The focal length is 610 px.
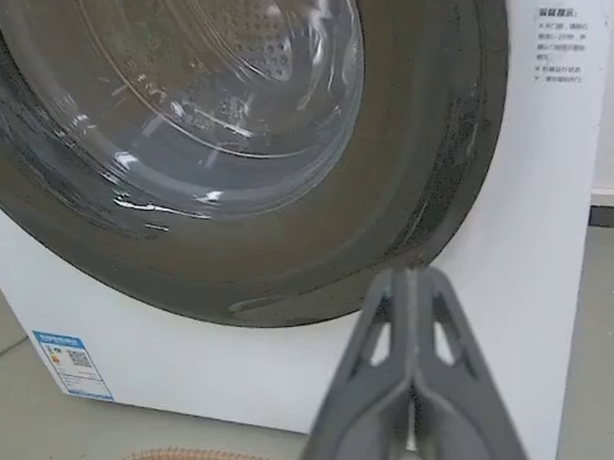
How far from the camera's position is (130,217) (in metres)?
0.56

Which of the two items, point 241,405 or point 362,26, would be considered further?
point 241,405

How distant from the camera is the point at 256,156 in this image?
53.2 centimetres

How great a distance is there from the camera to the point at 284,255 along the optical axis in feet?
1.63

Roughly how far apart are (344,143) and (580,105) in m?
0.17

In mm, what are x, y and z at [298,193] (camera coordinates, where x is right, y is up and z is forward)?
(-6, 30, 494)

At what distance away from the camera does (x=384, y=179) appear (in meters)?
0.42

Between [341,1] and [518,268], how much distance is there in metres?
0.24

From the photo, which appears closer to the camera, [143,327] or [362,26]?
[362,26]

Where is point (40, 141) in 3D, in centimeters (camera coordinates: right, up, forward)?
(-22.3, 7.5, 55.5)

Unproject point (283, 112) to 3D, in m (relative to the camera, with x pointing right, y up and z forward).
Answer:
(-0.018, 0.095, 0.502)

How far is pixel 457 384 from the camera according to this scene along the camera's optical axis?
0.264 feet

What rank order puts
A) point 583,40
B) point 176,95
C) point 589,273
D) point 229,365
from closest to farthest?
point 583,40, point 176,95, point 229,365, point 589,273

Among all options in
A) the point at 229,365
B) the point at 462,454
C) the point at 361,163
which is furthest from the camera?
the point at 229,365

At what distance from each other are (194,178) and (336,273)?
0.17 meters

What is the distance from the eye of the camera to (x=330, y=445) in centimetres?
7.4

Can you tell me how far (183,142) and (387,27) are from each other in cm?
25.4

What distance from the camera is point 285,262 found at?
49.6 centimetres

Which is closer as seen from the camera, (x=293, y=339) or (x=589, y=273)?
(x=293, y=339)

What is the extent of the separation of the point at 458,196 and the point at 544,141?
0.07m

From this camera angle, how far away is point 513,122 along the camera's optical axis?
395mm

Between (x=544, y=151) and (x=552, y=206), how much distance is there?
0.147ft

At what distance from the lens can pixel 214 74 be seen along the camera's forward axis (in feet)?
1.70
